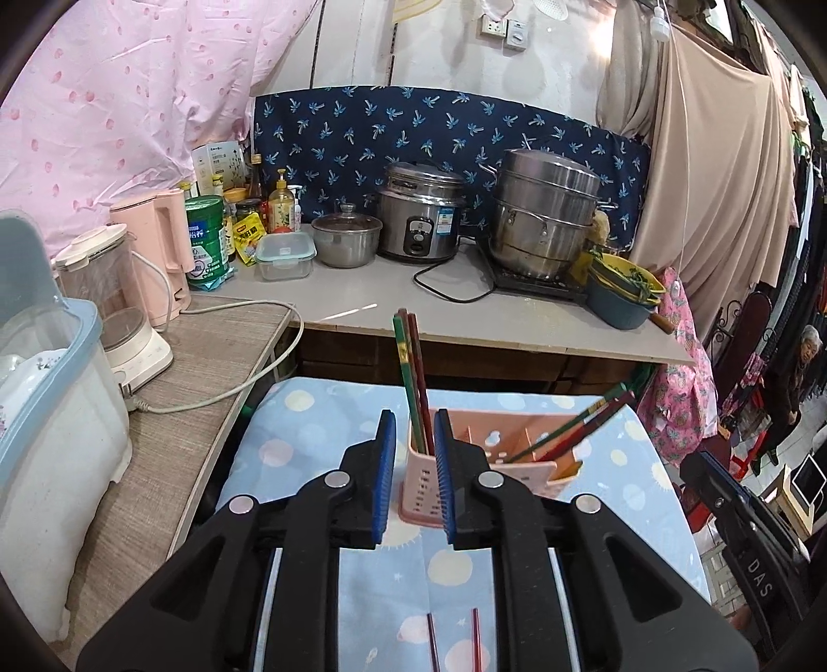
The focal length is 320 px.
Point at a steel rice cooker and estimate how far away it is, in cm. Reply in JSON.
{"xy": [420, 199], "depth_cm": 75.8}
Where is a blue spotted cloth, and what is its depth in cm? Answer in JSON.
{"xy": [300, 432], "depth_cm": 42.1}
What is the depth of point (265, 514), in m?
0.066
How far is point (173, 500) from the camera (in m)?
0.234
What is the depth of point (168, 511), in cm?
22.1
